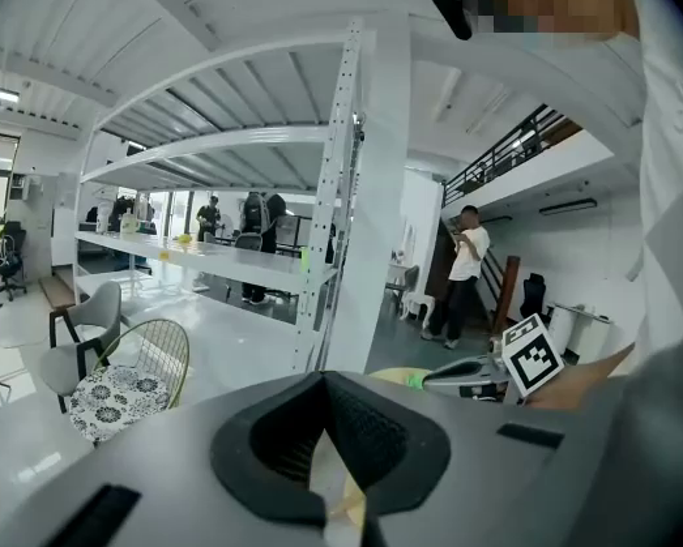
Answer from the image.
Q: Which sits in front relative to the camera, the spot at (273, 295) or the spot at (466, 229)?
A: The spot at (466, 229).
Q: please estimate depth for the spot at (379, 114)
Measure in cm.
A: Approx. 87.9 centimeters.
Q: how far away is the spot at (482, 145) from the camera in this shot
Measure in cm.
A: Approx. 431.7 centimeters.
